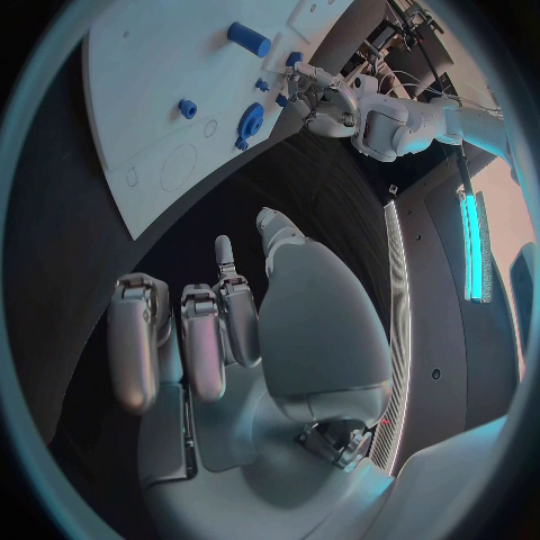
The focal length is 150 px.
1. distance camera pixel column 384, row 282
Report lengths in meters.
1.411
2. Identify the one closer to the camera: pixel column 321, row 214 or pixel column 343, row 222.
pixel column 321, row 214
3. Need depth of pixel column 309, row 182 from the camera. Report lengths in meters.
1.085
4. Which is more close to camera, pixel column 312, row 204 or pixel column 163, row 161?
pixel column 163, row 161
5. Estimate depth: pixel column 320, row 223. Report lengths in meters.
1.021
